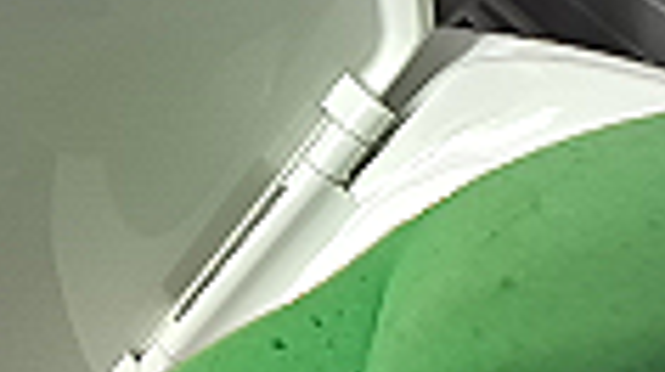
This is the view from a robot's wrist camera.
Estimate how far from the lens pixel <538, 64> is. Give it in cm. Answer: approximately 21 cm
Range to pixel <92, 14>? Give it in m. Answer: approximately 0.18 m
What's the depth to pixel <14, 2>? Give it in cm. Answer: approximately 16 cm
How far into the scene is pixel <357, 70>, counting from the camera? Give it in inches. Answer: approximately 9 in
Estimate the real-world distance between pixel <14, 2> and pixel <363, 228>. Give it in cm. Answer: approximately 16 cm
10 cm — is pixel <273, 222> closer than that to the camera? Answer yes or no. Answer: no
